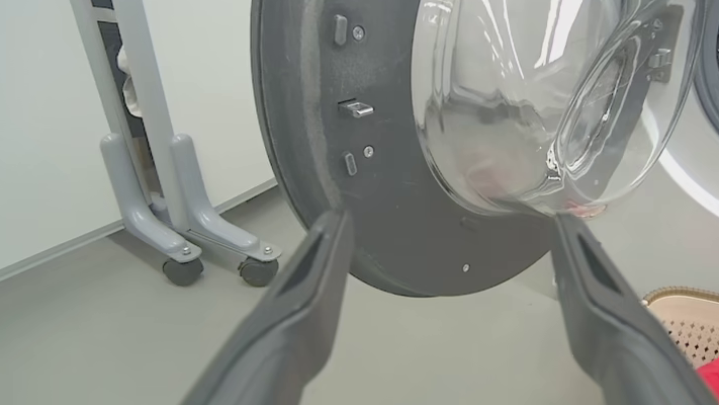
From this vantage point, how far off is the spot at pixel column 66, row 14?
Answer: ~86.0 cm
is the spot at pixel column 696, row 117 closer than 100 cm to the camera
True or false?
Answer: True
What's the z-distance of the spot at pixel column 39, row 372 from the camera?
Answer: ~60.9 cm
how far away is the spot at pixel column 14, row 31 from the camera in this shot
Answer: ~83.0 cm
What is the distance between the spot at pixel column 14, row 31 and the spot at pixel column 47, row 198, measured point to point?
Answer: ~26.2 cm
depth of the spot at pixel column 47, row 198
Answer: ~89.6 cm
